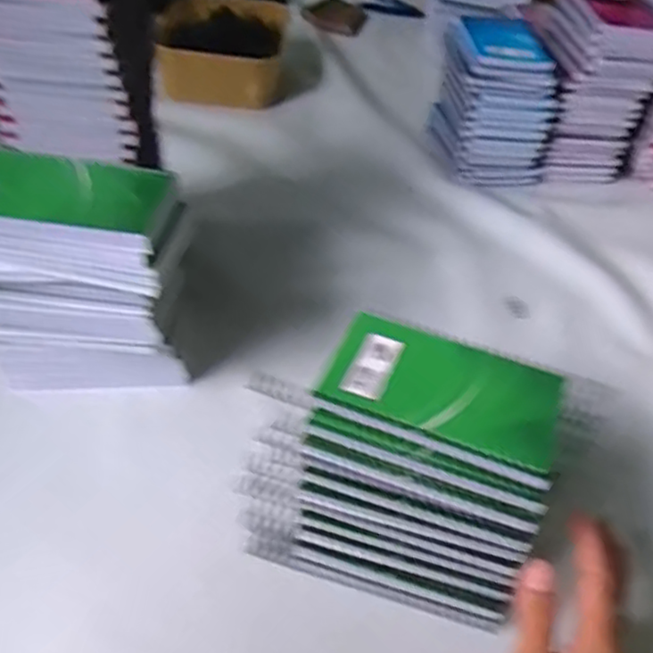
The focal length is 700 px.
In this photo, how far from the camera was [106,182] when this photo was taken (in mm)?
468

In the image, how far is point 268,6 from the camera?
3.171ft

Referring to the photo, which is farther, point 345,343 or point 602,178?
point 602,178

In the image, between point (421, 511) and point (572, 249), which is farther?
point (572, 249)

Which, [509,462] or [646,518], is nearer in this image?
[509,462]

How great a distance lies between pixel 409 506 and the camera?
0.389 meters

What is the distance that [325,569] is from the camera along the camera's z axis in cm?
43.4

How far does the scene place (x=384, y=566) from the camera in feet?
1.394

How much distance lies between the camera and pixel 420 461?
0.370 meters

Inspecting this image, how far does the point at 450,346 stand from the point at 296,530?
145mm

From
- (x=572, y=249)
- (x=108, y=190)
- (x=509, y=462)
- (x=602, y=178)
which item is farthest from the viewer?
(x=602, y=178)

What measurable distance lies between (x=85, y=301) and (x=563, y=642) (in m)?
0.355

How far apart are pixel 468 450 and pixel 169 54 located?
725 mm

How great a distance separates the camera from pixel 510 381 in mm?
397

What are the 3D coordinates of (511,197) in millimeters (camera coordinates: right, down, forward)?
(208, -144, 786)

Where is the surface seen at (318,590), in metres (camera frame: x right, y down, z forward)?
(-0.005, 0.163, 0.432)

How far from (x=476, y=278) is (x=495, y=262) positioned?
35 millimetres

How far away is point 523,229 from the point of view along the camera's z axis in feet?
2.436

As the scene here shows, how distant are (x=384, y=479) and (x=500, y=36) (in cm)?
59.8

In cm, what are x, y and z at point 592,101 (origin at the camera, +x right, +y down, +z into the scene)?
(28.8, -24.3, 75.8)

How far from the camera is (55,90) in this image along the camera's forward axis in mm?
511

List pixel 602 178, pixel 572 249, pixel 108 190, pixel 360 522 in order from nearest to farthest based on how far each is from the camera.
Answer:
pixel 360 522, pixel 108 190, pixel 572 249, pixel 602 178

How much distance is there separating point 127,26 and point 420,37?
709 millimetres
